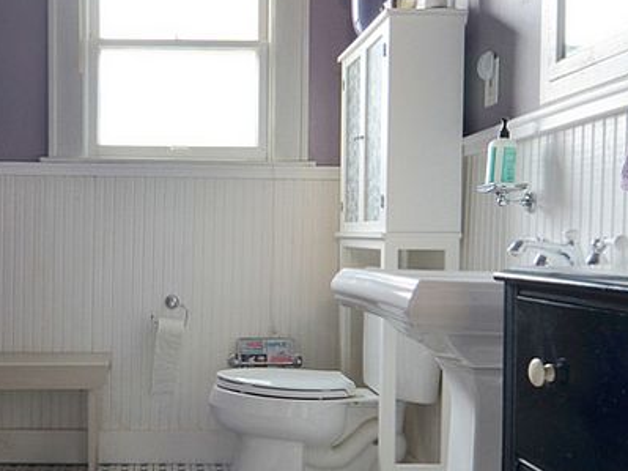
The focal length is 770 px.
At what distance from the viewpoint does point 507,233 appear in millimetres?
2236

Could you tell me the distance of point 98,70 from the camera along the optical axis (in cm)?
309

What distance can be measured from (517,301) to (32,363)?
2.19 meters

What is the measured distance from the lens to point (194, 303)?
10.2 feet

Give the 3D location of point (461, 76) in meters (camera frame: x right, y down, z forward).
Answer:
(0.43, -0.48, 2.47)

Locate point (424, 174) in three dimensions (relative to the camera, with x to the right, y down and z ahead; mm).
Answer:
(321, -184, 2455)

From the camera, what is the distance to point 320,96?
3.25 m

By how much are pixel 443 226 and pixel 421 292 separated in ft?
3.62

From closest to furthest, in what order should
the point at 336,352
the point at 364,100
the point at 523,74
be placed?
the point at 523,74 < the point at 364,100 < the point at 336,352

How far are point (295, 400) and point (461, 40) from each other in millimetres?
1213

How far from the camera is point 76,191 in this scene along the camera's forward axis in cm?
300

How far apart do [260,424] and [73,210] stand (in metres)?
1.20

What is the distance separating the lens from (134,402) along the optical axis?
3.06 meters

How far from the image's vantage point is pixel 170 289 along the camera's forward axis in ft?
10.1

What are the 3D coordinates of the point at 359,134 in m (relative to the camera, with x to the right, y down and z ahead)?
(0.15, -0.35, 2.78)

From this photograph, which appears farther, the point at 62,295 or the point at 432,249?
the point at 62,295

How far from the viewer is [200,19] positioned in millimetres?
3204

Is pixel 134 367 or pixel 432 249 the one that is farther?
pixel 134 367

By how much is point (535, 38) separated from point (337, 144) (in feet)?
4.06

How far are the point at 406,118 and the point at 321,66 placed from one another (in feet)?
3.01

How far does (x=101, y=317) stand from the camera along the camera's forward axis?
3.02 meters

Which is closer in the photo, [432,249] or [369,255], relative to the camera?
[432,249]

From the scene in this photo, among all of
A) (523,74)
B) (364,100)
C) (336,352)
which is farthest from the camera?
(336,352)
